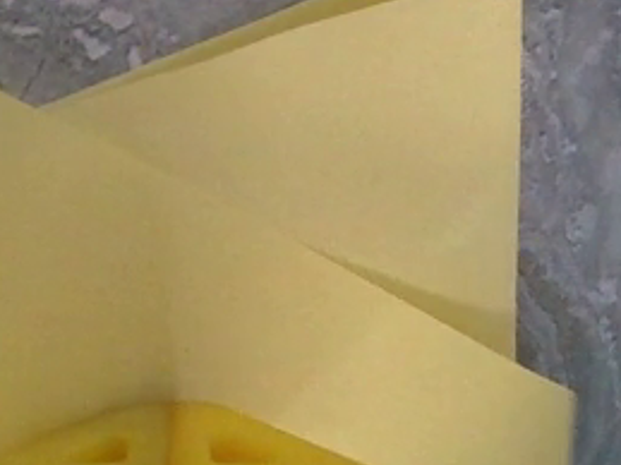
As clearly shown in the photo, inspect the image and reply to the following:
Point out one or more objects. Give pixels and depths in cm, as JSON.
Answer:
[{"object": "paper", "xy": [92, 250], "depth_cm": 8.1}]

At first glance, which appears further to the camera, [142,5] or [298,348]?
[298,348]

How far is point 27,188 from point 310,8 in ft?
0.103

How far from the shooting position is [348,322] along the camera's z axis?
10.3 cm

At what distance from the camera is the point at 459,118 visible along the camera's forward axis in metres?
0.103

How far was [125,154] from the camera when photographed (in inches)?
3.11

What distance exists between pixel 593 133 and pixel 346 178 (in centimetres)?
4.4

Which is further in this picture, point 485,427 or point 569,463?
point 569,463

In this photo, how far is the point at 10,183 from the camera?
73 millimetres

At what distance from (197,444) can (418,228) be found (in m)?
0.036

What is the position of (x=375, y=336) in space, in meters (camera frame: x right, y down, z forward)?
(0.007, 0.011, 0.106)

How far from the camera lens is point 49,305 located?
0.262ft

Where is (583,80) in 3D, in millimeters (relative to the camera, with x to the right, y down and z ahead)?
(33, -19, 120)

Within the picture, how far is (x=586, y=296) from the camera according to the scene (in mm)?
140

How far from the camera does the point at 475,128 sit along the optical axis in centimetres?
10.5

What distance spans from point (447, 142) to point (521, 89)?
1.2 centimetres

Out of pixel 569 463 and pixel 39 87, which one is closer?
pixel 39 87

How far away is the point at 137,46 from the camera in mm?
76
